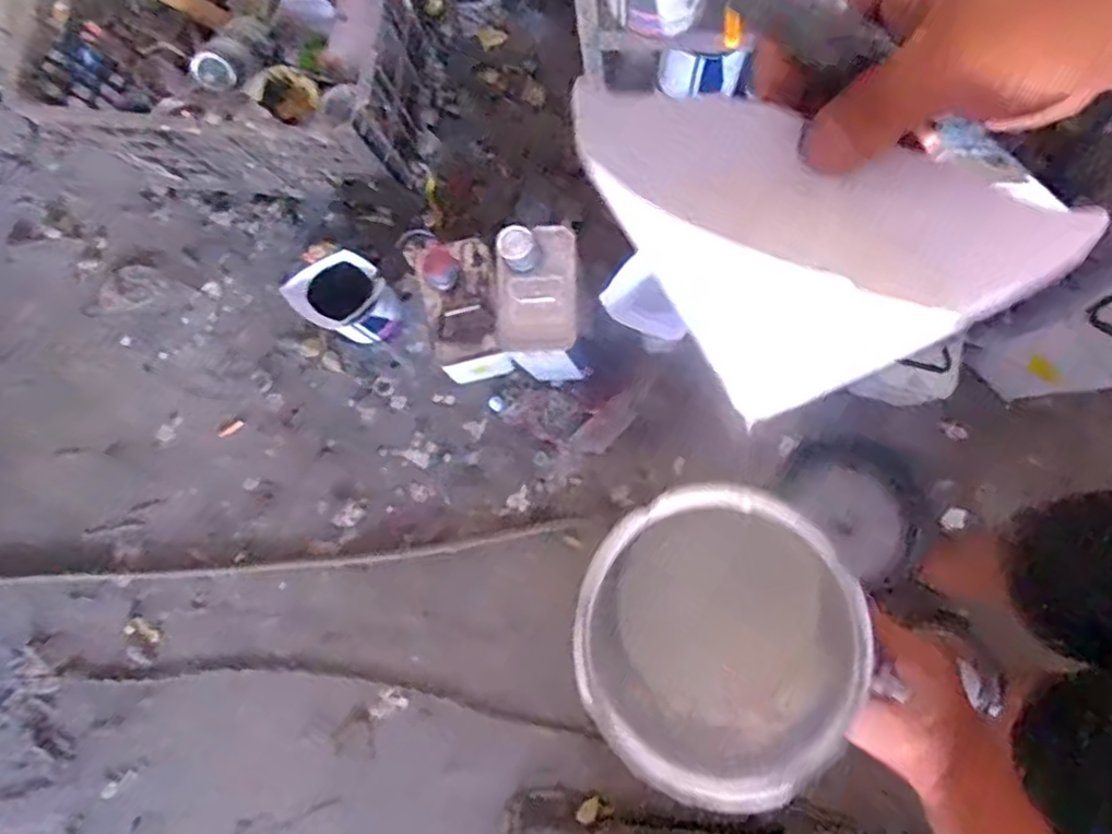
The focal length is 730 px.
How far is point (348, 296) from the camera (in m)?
1.069
